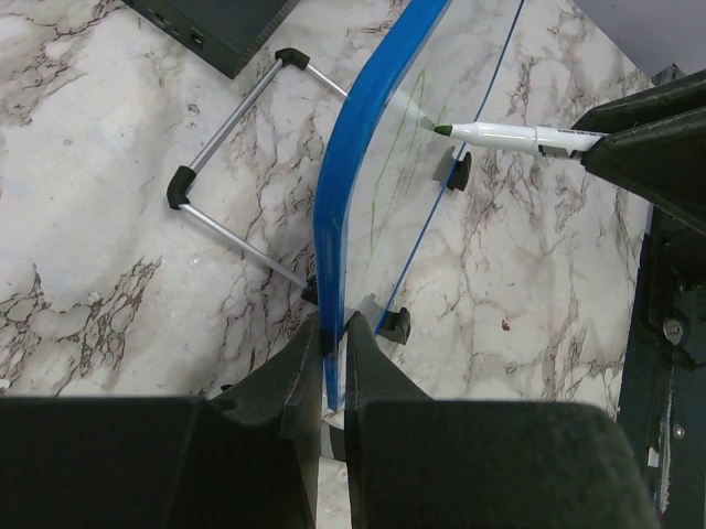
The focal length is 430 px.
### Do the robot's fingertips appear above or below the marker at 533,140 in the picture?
below

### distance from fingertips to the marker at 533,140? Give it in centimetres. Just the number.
9.1

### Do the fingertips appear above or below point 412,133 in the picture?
below

